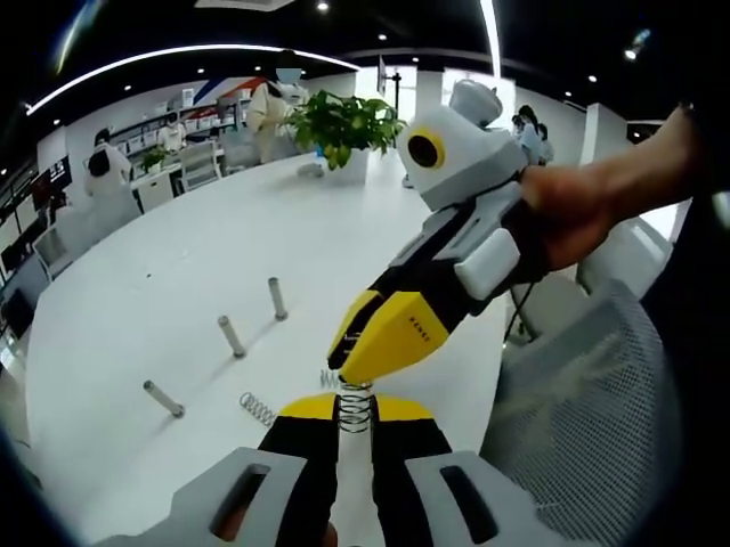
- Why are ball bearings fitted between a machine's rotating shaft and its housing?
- They reduce friction and support the shaft so it can turn smoothly.
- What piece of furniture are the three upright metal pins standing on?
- The three pins are standing on a white table.
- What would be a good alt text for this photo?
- A hand-held yellow and black gripper meets another gripper at a coil spring in a bright office workspace.
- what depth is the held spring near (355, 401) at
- About 11.0 centimetres.
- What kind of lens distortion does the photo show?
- Strong fisheye curvature
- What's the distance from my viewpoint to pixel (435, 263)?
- It's about 10.5 centimetres away.
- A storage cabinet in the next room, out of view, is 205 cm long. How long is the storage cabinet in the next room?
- 205 cm
